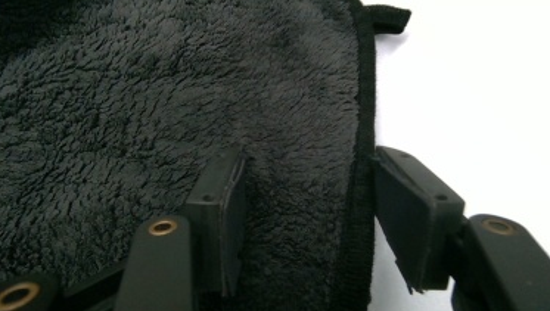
Does the white counter at <494, 87> or point <390, 267> sit farther from the camera?
The white counter at <494, 87>.

As seen in the photo, which lies farther from the camera: point <133, 49> or point <101, 254>?
Point <133, 49>.

For this image, determine the depth of the black fleece cloth at <146, 109>.
10.2 centimeters.

point <106, 226> further from lens than point <547, 162>
Reply YES or NO.
NO.

closer one? point <426, 255> / point <502, 198>
Point <426, 255>.

